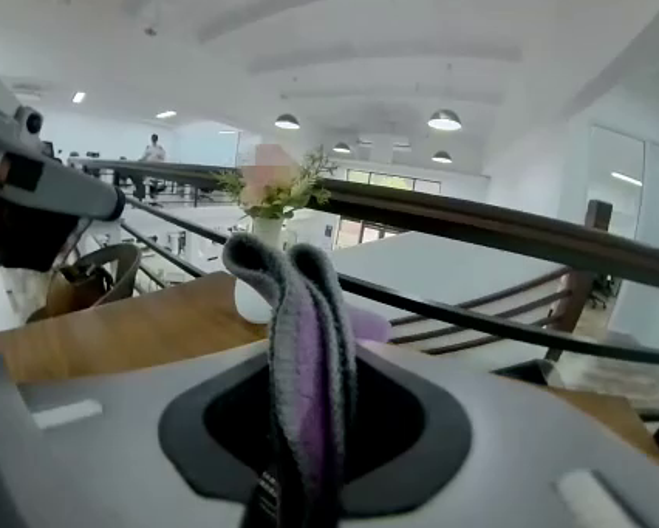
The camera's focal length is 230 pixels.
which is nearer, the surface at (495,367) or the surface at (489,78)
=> the surface at (495,367)
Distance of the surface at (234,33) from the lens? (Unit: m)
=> 2.82 metres
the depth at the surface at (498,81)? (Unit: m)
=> 2.64 metres
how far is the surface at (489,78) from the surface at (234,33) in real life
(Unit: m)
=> 4.59 metres
